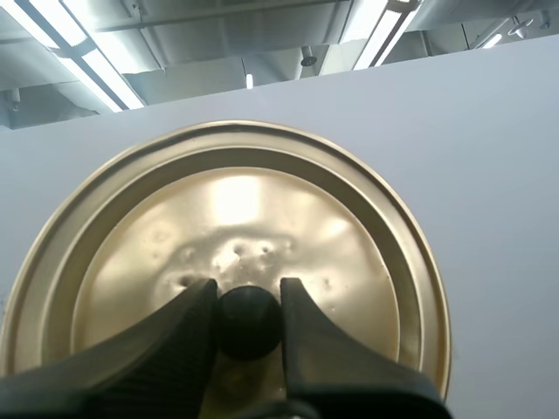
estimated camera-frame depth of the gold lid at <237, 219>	0.16 metres
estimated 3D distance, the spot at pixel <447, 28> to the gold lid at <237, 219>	3.95 metres
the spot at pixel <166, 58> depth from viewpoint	2.38 metres
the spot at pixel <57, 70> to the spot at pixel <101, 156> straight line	2.61 metres
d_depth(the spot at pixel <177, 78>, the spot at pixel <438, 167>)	2.43 metres
